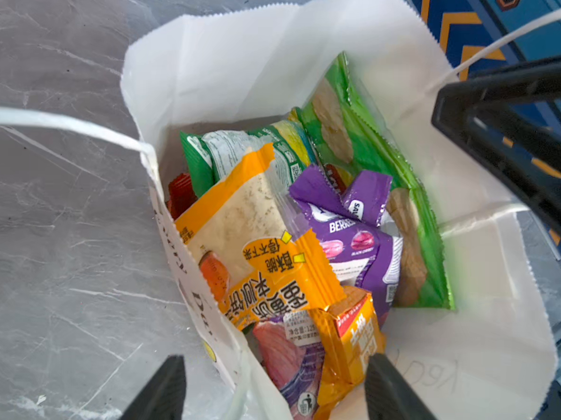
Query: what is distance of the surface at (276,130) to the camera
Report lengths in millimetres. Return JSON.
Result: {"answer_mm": 241}
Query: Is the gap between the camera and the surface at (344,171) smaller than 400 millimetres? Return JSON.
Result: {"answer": true}
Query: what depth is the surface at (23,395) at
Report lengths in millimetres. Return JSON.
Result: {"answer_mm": 297}
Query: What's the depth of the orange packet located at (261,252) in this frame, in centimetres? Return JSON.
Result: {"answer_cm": 15.6}
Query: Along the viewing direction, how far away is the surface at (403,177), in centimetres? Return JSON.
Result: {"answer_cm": 21.1}
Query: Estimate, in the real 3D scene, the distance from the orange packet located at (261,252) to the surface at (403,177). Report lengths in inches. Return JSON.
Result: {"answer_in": 4.4}
